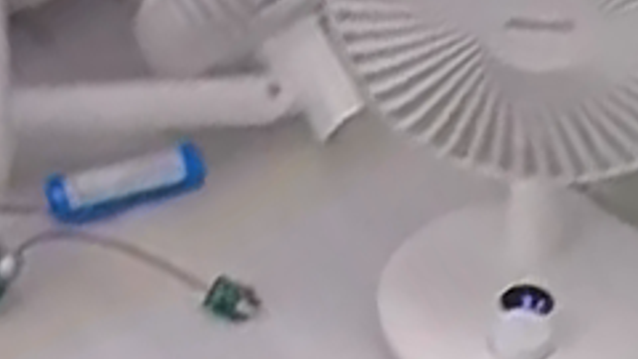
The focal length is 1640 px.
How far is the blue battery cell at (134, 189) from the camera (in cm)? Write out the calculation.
Opposite edges: (45, 205), (204, 164)
True span ≈ 6.9 cm
Apparent span = sqrt((204 - 45)^2 + (205 - 164)^2) = 164 px
Distance = focal length * true span / apparent span = 1640 * 6.9 / 164 = 69.0 cm
